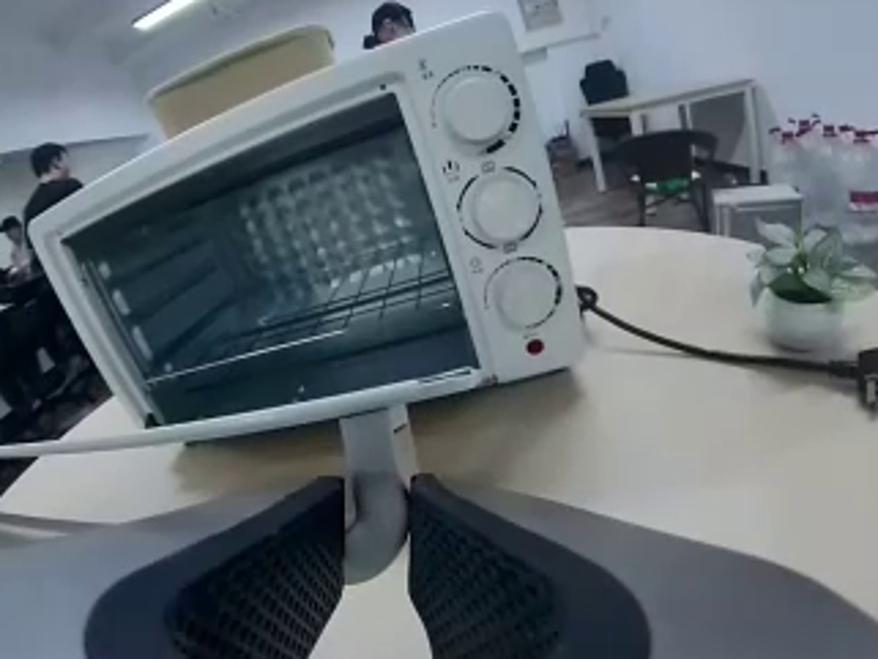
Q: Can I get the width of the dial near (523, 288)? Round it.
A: 5cm
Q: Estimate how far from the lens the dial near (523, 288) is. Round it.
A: 27cm
